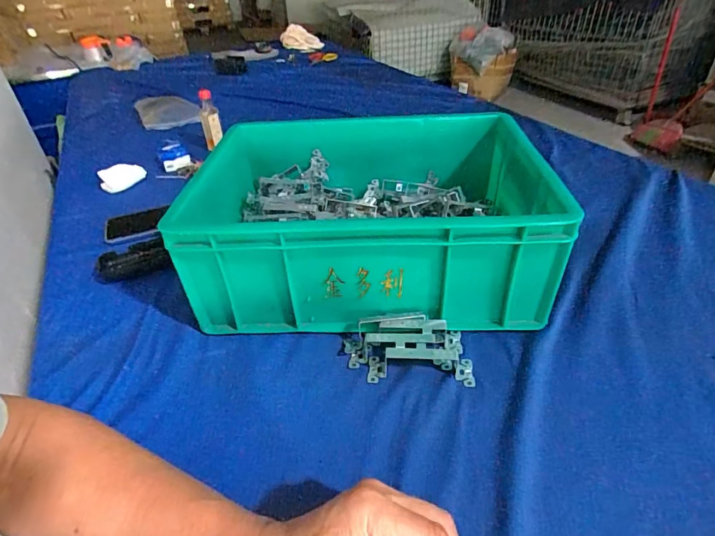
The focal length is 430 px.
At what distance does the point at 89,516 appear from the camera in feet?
0.95

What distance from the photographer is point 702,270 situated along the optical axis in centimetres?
53.3

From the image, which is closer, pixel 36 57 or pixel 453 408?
pixel 453 408

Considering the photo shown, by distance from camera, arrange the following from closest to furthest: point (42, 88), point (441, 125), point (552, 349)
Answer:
point (552, 349), point (441, 125), point (42, 88)

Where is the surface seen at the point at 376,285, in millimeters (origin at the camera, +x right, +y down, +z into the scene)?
(19, 19, 453)

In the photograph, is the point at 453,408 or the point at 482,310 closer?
the point at 453,408

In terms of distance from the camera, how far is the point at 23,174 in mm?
1282

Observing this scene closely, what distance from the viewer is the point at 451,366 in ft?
1.45

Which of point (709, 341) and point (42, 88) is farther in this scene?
point (42, 88)

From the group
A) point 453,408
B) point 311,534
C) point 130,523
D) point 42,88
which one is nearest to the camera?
point 311,534

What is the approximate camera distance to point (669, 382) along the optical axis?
417 mm

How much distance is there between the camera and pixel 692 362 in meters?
0.43

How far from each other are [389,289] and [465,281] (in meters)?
0.08

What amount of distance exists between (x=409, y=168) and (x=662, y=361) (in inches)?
15.81

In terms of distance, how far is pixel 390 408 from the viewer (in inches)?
16.30

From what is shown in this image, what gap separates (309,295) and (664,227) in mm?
516

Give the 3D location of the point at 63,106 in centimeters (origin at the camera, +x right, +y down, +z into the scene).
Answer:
(-96.3, -52.7, 140.7)

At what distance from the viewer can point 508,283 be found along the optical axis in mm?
450

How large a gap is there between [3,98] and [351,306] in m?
1.47

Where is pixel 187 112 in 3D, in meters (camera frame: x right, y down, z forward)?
(-0.407, -0.372, 1.034)

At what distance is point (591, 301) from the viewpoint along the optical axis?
50.5 cm

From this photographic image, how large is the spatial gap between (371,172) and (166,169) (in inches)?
17.27

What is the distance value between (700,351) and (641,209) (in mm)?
286
